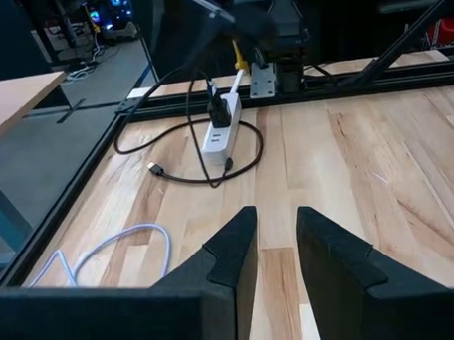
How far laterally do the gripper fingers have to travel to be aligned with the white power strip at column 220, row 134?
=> Roughly 58 millimeters to the left for the white power strip at column 220, row 134.
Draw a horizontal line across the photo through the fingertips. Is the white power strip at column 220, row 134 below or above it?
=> The white power strip at column 220, row 134 appears above the fingertips in the photo.
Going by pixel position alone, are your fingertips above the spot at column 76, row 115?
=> No.
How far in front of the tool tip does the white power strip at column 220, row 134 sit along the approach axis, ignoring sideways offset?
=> 433 millimeters in the pointing direction.
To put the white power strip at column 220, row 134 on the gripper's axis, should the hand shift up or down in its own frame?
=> To aim directly at the white power strip at column 220, row 134, the end effector must shift, in its own frame, down.
